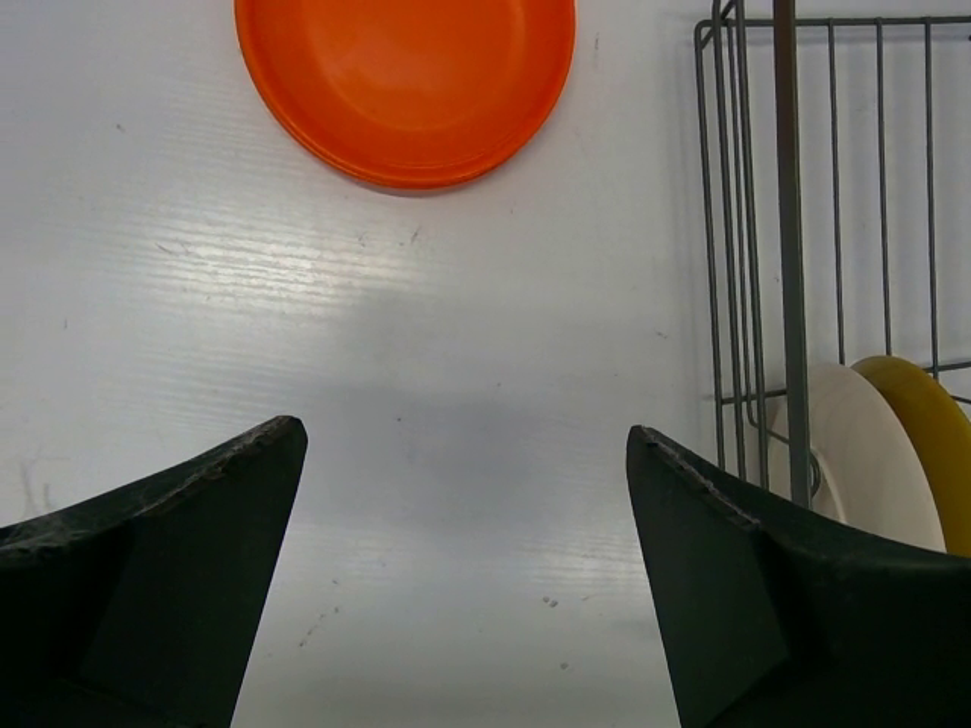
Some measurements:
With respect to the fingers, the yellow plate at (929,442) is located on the right.
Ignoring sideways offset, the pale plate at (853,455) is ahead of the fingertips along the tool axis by 4 cm.
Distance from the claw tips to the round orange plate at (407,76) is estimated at 21 cm.
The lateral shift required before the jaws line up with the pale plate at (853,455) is 15 cm to the right.
